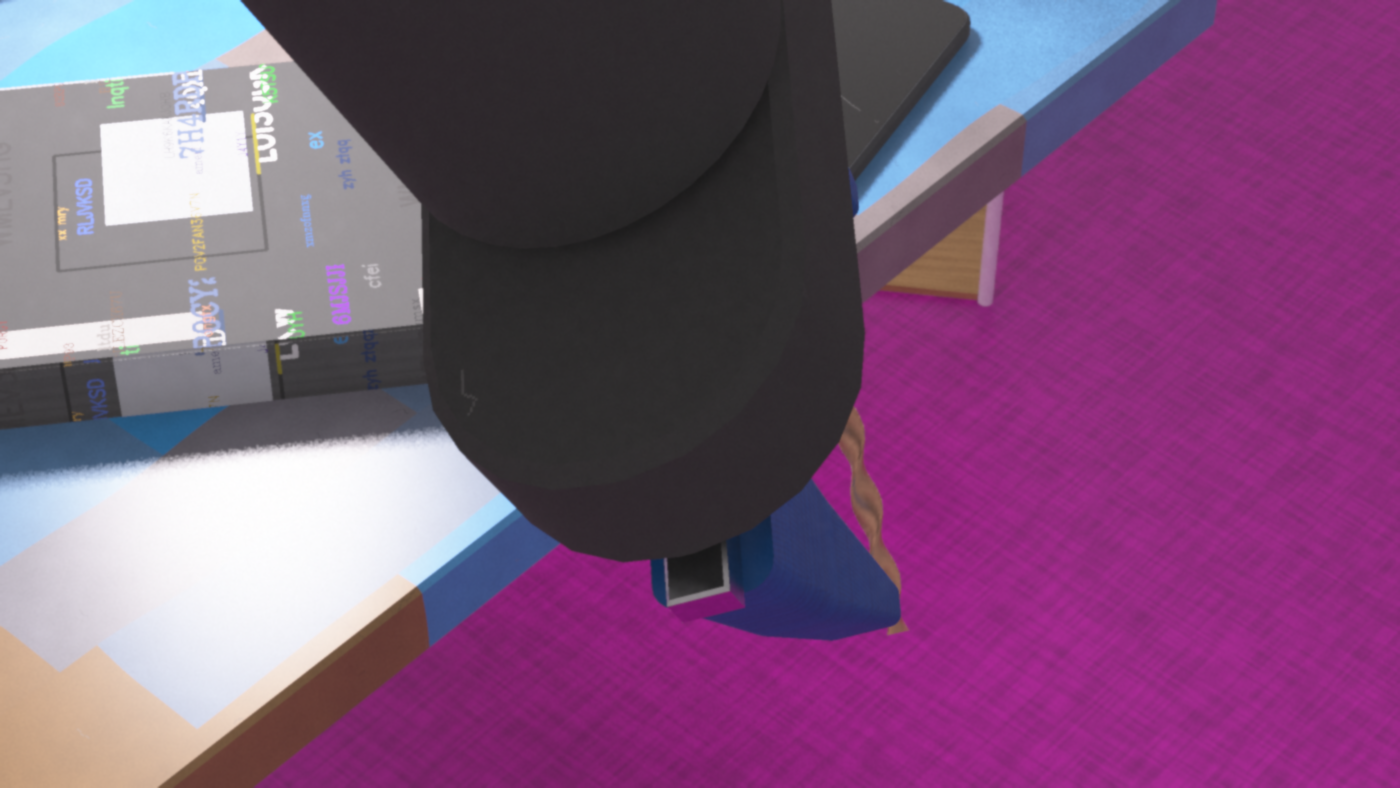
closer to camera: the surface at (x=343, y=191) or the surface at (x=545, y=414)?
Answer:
surface at (x=545, y=414)
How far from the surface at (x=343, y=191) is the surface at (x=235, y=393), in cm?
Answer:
8.3
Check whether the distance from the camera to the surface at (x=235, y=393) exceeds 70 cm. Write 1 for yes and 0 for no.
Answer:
1
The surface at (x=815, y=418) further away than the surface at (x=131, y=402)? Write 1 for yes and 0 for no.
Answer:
0
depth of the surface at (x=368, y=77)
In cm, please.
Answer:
37.1
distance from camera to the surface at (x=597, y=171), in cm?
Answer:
38.7
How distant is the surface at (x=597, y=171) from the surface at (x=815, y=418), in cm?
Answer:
4.1
